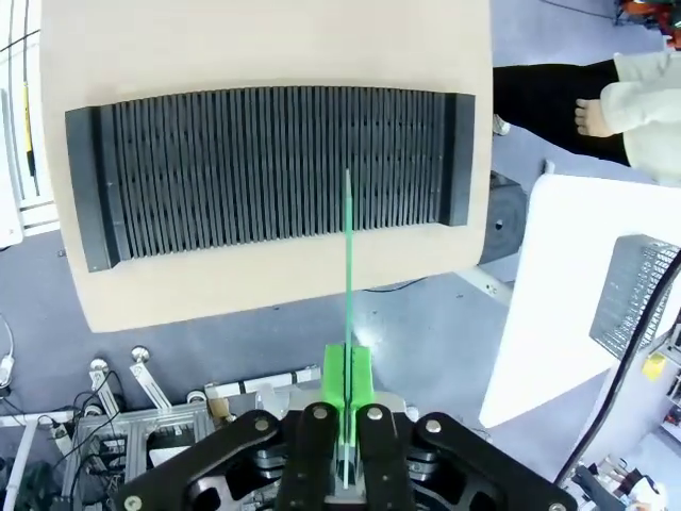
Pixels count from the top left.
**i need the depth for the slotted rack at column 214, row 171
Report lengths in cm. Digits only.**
39

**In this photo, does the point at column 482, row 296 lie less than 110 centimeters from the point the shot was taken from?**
no

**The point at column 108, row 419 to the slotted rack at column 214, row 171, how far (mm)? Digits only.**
1391

